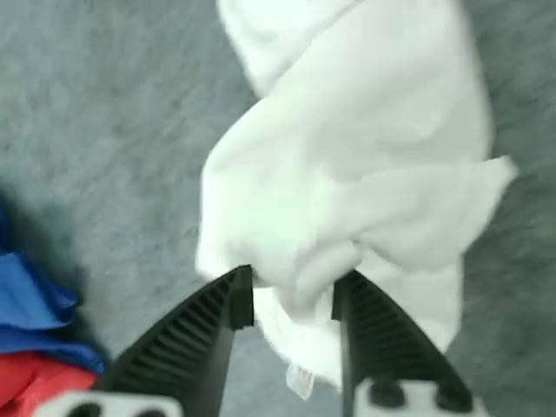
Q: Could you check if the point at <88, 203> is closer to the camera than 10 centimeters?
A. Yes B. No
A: B
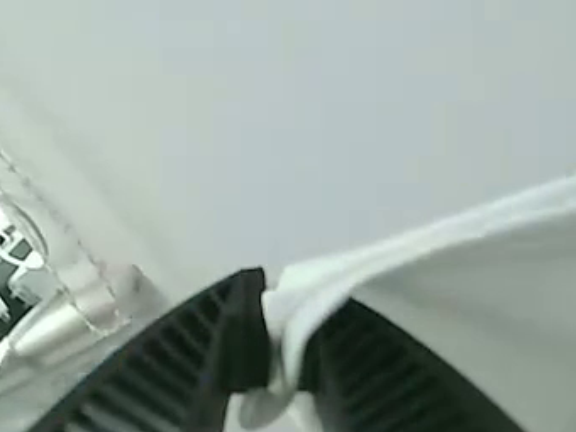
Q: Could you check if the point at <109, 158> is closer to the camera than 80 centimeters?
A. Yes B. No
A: A
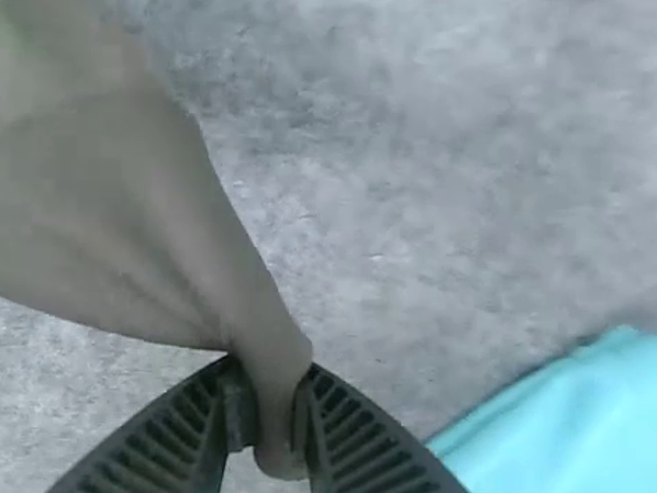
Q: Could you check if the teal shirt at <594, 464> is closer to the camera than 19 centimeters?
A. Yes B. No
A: B
